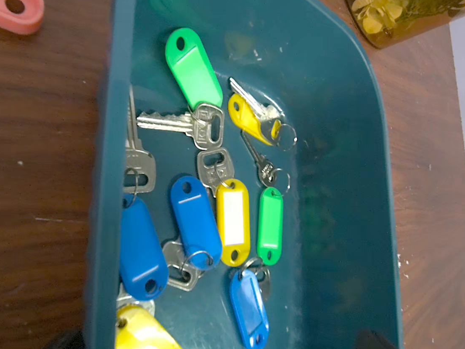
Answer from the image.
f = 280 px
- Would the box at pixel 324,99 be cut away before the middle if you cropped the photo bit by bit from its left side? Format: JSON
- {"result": "no"}
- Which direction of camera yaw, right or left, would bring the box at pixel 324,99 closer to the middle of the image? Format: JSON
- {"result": "right"}
